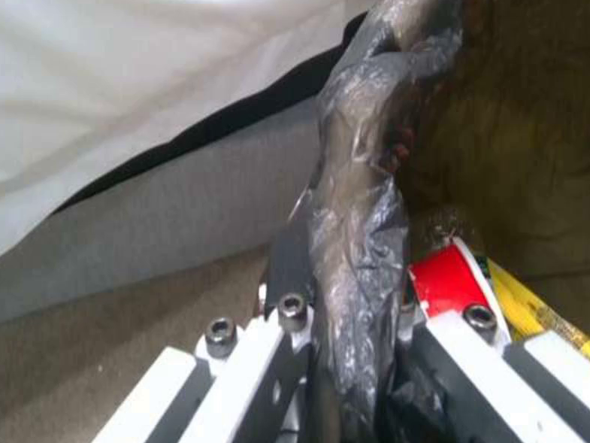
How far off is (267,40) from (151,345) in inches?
11.21

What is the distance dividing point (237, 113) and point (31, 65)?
0.182 meters

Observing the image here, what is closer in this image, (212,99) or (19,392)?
(212,99)

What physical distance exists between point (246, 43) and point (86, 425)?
325 millimetres

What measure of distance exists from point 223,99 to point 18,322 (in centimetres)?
32.0

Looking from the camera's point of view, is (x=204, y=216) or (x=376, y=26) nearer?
(x=376, y=26)

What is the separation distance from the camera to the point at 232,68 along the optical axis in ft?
0.857

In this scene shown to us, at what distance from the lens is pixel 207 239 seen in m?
0.429

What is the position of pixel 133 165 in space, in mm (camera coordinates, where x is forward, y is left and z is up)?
(338, 150, 39)

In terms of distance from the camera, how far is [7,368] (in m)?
0.381

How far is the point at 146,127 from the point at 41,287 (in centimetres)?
23.4

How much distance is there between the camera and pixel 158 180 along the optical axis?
1.163 feet

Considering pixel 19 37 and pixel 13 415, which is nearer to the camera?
pixel 19 37

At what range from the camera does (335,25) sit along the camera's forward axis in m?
0.294

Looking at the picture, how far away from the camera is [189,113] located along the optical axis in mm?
269

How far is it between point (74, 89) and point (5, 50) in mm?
33

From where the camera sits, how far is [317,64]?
344 millimetres

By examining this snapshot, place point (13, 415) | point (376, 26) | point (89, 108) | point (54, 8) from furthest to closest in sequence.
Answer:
point (13, 415) > point (89, 108) > point (54, 8) > point (376, 26)

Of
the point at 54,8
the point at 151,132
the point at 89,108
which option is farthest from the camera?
the point at 151,132

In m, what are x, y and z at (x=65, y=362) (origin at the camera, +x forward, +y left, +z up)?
(0.390, 0.245, -0.113)

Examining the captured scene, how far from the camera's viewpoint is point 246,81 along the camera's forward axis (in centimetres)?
27.8

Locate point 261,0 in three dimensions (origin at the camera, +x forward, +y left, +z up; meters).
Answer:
(0.227, 0.021, 0.105)

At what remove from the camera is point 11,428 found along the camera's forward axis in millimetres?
360
